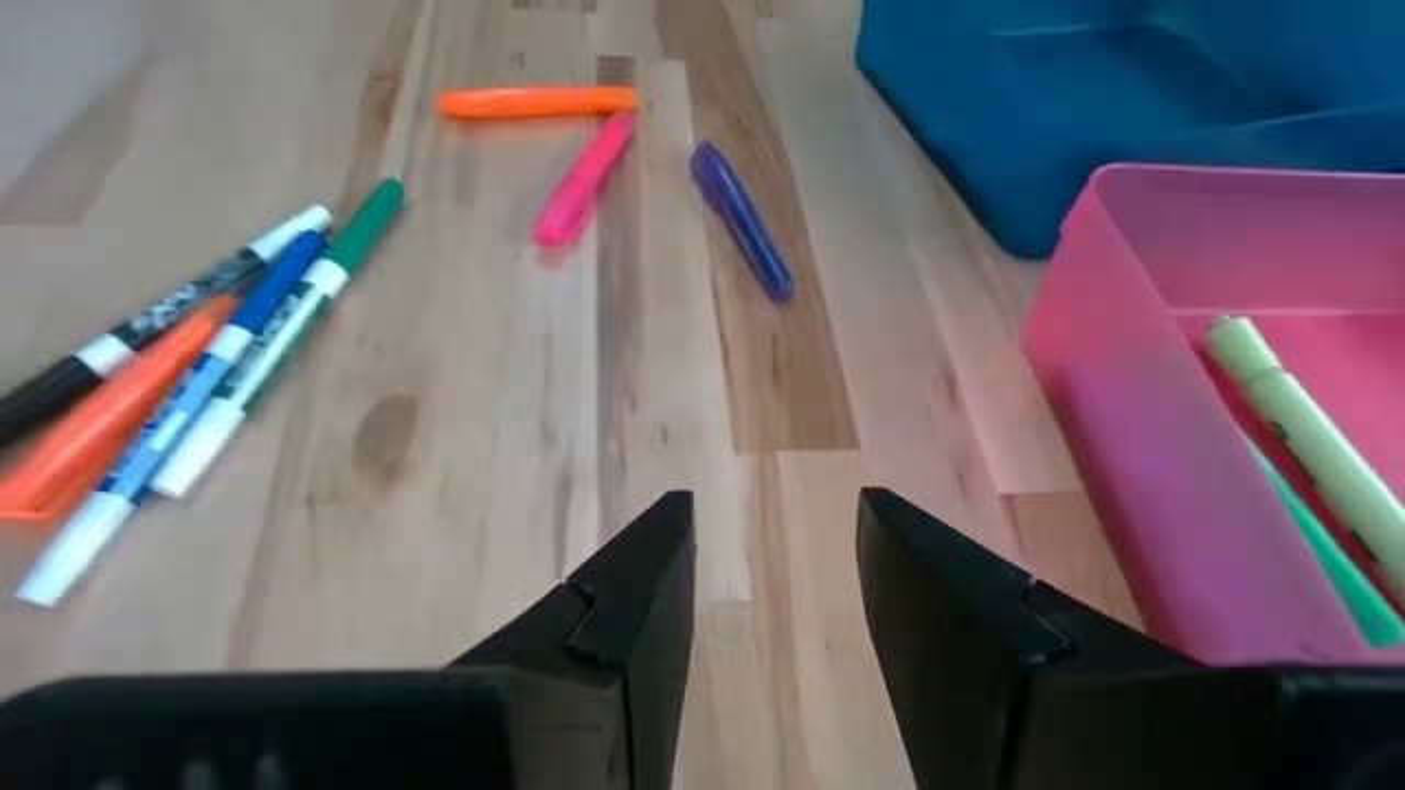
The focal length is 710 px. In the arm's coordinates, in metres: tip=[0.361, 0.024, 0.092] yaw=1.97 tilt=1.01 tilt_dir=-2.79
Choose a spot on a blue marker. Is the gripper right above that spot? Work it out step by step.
Blue marker: pixel (71, 551)
Going straight down, the gripper lands at: (724, 694)
Offset right in the image ~ -0.171 m
Offset up in the image ~ 0.027 m
Image right, in the arm's axes = (cos(yaw), sin(yaw)) = (cos(1.97), sin(1.97)) = (-0.389, 0.921)
Image up, in the arm's axes = (-sin(yaw), cos(yaw)) = (-0.921, -0.389)
Move = offset right * image right + offset up * image up = -0.171 * (-0.389, 0.921) + 0.027 * (-0.921, -0.389) = (0.042, -0.168) m
Goal = tip + move = (0.361, 0.024) + (0.042, -0.168) = (0.403, -0.144) m
Length of the move = sqrt(0.042**2 + (-0.168)**2) = 0.173 m
Lined up (within 0.02 m)? 0.173 >= 0.02, so no
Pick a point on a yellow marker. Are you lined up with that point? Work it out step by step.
Yellow marker: pixel (1364, 503)
Going straight down, the gripper lands at: (724, 694)
Offset right in the image ~ 0.214 m
Offset up in the image ~ 0.063 m
Image right, in the arm's axes = (cos(yaw), sin(yaw)) = (cos(1.97), sin(1.97)) = (-0.389, 0.921)
Image up, in the arm's axes = (-sin(yaw), cos(yaw)) = (-0.921, -0.389)
Move = offset right * image right + offset up * image up = 0.214 * (-0.389, 0.921) + 0.063 * (-0.921, -0.389) = (-0.141, 0.173) m
Goal = tip + move = (0.361, 0.024) + (-0.141, 0.173) = (0.220, 0.197) m
Length of the move = sqrt((-0.141)**2 + 0.173**2) = 0.223 m
Lined up (within 0.02 m)? 0.223 >= 0.02, so no
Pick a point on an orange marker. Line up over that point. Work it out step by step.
Orange marker: pixel (55, 475)
Going straight down, the gripper lands at: (724, 694)
Offset right in the image ~ -0.185 m
Offset up in the image ~ 0.048 m
Image right, in the arm's axes = (cos(yaw), sin(yaw)) = (cos(1.97), sin(1.97)) = (-0.389, 0.921)
Image up, in the arm's axes = (-sin(yaw), cos(yaw)) = (-0.921, -0.389)
Move = offset right * image right + offset up * image up = -0.185 * (-0.389, 0.921) + 0.048 * (-0.921, -0.389) = (0.028, -0.189) m
Goal = tip + move = (0.361, 0.024) + (0.028, -0.189) = (0.389, -0.165) m
Length of the move = sqrt(0.028**2 + (-0.189)**2) = 0.191 m
Already lined up (within 0.02 m)? 0.191 >= 0.02, so no
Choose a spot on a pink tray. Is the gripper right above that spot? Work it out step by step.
Pink tray: pixel (1197, 242)
Going straight down, the gripper lands at: (724, 694)
Offset right in the image ~ 0.178 m
Offset up in the image ~ 0.157 m
Image right, in the arm's axes = (cos(yaw), sin(yaw)) = (cos(1.97), sin(1.97)) = (-0.389, 0.921)
Image up, in the arm's axes = (-sin(yaw), cos(yaw)) = (-0.921, -0.389)
Move = offset right * image right + offset up * image up = 0.178 * (-0.389, 0.921) + 0.157 * (-0.921, -0.389) = (-0.214, 0.103) m
Goal = tip + move = (0.361, 0.024) + (-0.214, 0.103) = (0.147, 0.127) m
Length of the move = sqrt((-0.214)**2 + 0.103**2) = 0.237 m
Lined up (within 0.02 m)? 0.237 >= 0.02, so no
